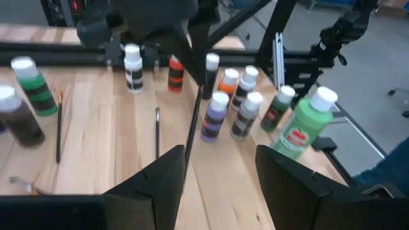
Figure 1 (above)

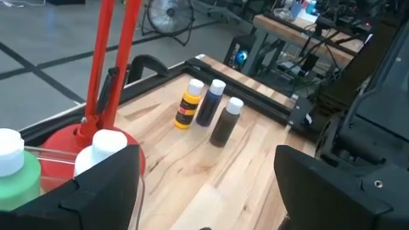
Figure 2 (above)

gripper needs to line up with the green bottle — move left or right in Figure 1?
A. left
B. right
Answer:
B
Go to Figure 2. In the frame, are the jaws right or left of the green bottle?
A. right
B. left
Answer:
A
